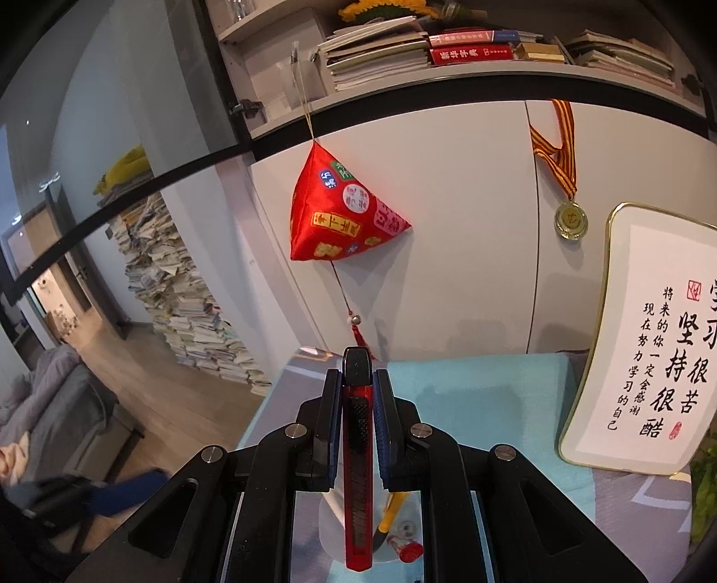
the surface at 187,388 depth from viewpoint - 128 cm
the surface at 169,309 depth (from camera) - 109 cm
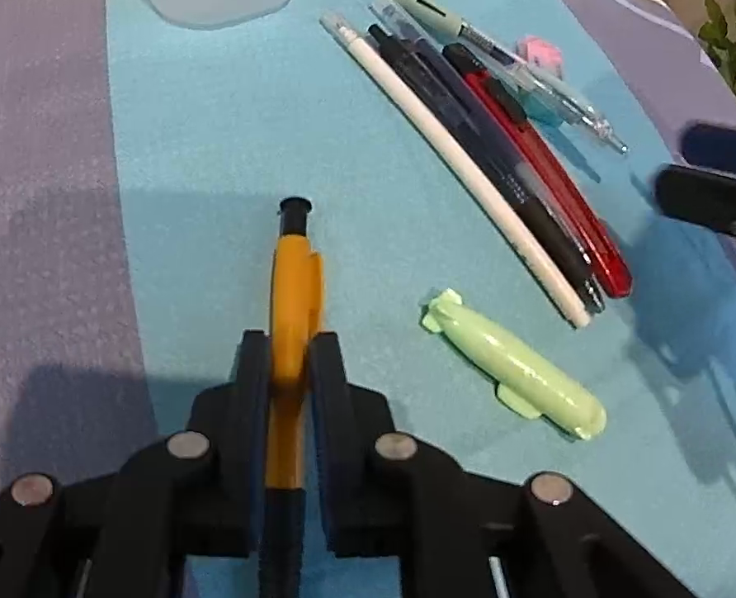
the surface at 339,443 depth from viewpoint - 8 cm
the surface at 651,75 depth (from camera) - 25 cm
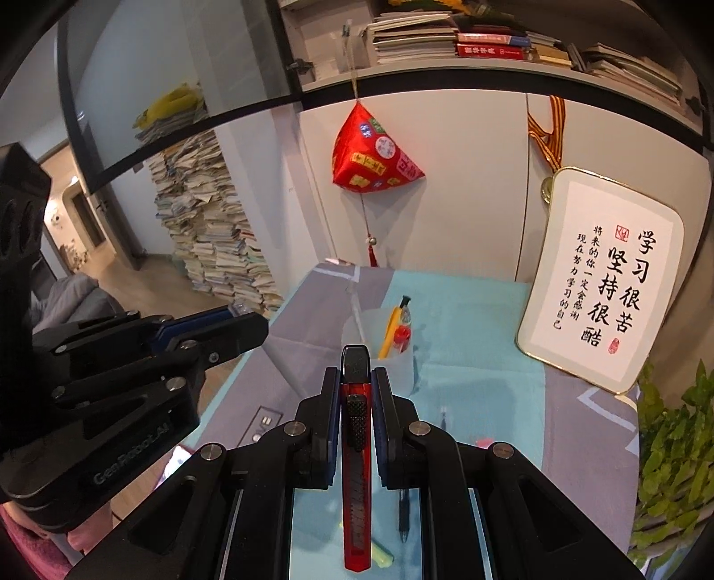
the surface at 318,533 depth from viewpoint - 21 cm
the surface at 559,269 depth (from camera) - 25 cm
